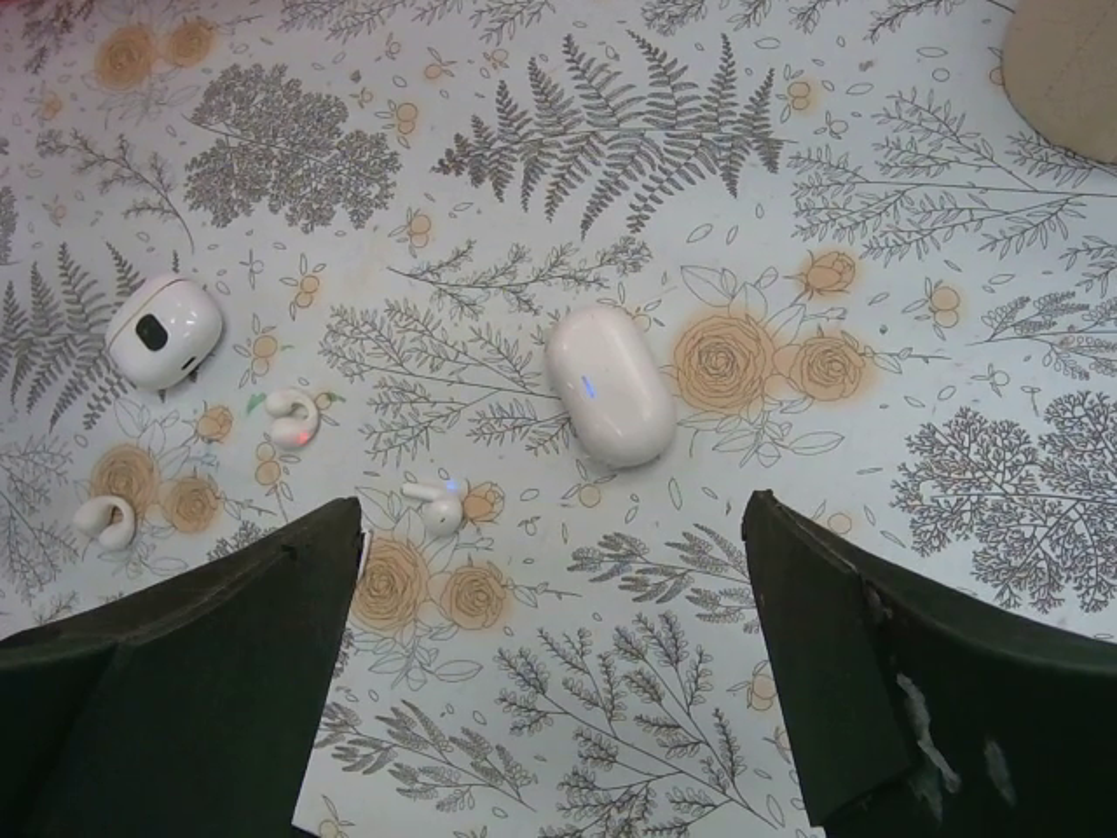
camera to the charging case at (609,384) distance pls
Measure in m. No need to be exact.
About 0.27m.
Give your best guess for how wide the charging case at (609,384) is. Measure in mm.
About 39mm.
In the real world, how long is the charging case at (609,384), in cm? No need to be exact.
About 7cm.
